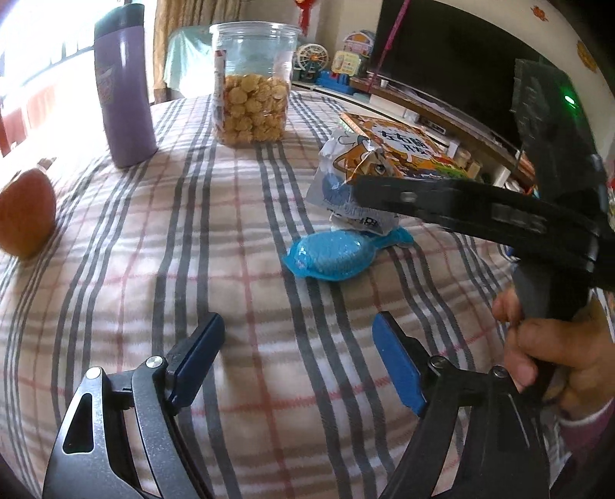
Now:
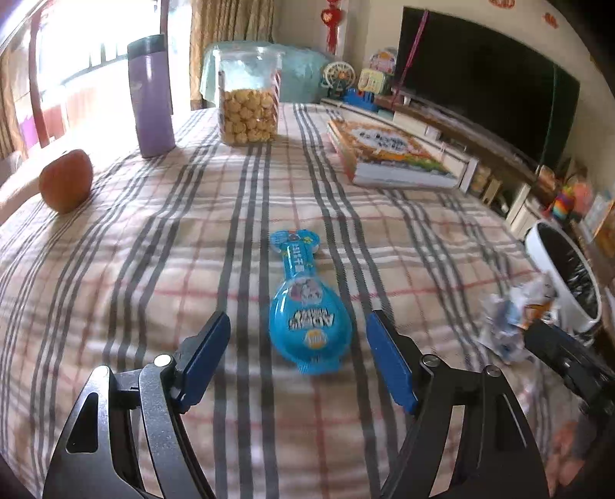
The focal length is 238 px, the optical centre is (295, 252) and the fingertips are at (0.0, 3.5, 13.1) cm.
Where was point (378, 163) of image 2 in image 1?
[417, 175]
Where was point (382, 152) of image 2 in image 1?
[414, 159]
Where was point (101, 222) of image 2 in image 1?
[81, 283]
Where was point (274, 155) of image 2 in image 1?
[291, 160]
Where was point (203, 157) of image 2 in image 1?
[201, 165]
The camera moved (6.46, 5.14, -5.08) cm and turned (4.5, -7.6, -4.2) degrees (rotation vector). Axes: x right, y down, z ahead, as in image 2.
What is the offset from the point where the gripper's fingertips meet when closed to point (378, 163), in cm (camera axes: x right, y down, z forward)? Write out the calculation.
Match in image 1: (417, 175)
Lens distortion: too large to triangulate
Estimated depth ≈ 25.1 cm
Right of the camera ≈ 9.5 cm
Down from the camera ≈ -10.4 cm
From the fingertips = (right, down, depth) − fingertips = (9.5, -10.4, 25.1) − (0.0, 3.5, 13.1) = (9.5, -13.9, 12.0) cm
Would the fingertips close on that exact spot? no
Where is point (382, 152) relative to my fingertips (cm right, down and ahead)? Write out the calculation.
Match in image 1: (414, 159)
Lens distortion: too large to triangulate
Estimated depth ≈ 27.8 cm
Right of the camera ≈ 11.4 cm
Down from the camera ≈ -13.2 cm
From the fingertips = (right, down, depth) − fingertips = (11.4, -13.2, 27.8) − (0.0, 3.5, 13.1) = (11.4, -16.7, 14.7) cm
Would the fingertips close on that exact spot? no
